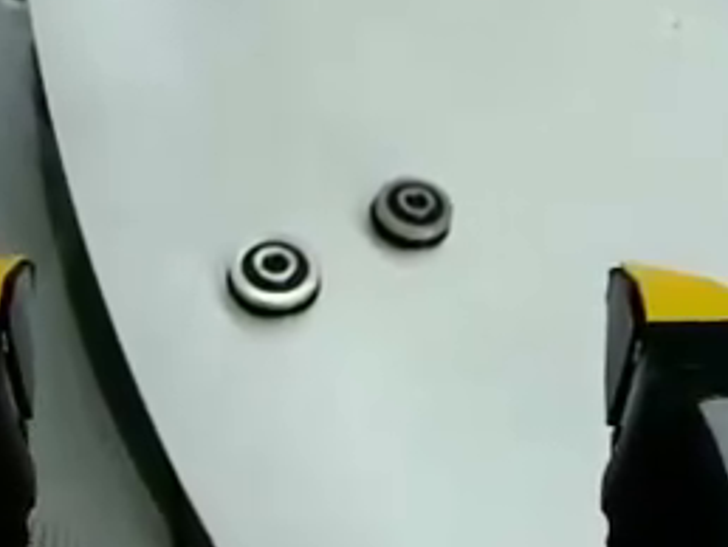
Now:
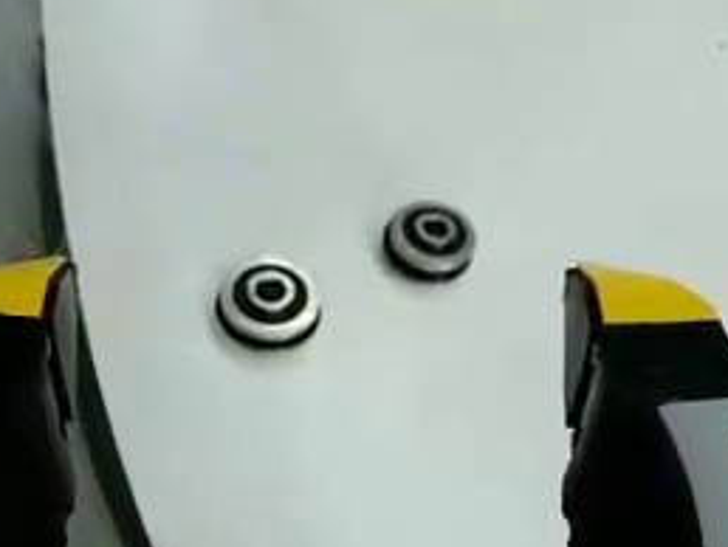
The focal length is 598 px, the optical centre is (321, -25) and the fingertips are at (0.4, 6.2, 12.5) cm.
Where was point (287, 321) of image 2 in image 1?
[291, 291]
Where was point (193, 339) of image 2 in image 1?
[207, 311]
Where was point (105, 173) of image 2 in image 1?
[110, 169]
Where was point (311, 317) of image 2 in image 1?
[312, 286]
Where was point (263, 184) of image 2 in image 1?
[256, 170]
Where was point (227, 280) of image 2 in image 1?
[235, 256]
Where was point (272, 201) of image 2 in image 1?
[265, 184]
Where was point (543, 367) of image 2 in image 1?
[534, 333]
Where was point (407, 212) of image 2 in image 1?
[390, 188]
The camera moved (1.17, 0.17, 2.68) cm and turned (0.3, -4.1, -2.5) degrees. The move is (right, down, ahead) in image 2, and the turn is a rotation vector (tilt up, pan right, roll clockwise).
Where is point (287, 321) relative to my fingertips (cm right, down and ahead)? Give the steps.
In image 1: (291, 291)
Lens distortion: noticeable, but triangulation still works here
Without the rotation = (291, 291) rotated by (-0.3, 4.1, 2.5) degrees = (320, 294)
Disparity in x = 320 - 287 = 33 px
Pixels from centre = 320 - 321 = -1 px
Depth = (focal length * move right - pixels from centre * move ahead) / disparity = (598 * 1.17 - (-1) * 2.68) / 33 = (699.66 - (-2.68)) / 33 = 702.34 / 33 = 21.3 cm
Right of the camera: about -1.4 cm
Down from the camera: about 14.0 cm
Offset = (right, down, depth) - fingertips = (-1.4, 14.0, 21.3) - (0.4, 6.2, 12.5) = (-1.8, 7.8, 8.8) cm
Is that point where the fingertips would close? no
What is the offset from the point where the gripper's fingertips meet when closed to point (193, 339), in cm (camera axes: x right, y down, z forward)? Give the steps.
In image 1: (207, 311)
Lens distortion: noticeable, but triangulation still works here
Without the rotation = (207, 311) rotated by (-0.3, 4.1, 2.5) degrees = (236, 307)
Disparity in x = 236 - 193 = 43 px
Pixels from centre = 236 - 321 = -85 px
Depth = (focal length * move right - pixels from centre * move ahead) / disparity = (598 * 1.17 - (-85) * 2.68) / 43 = (699.66 - (-227.8)) / 43 = 927.46 / 43 = 21.6 cm
Right of the camera: about -5.5 cm
Down from the camera: about 15.5 cm
Offset = (right, down, depth) - fingertips = (-5.5, 15.5, 21.6) - (0.4, 6.2, 12.5) = (-5.9, 9.3, 9.1) cm
Is that point where the fingertips would close? no
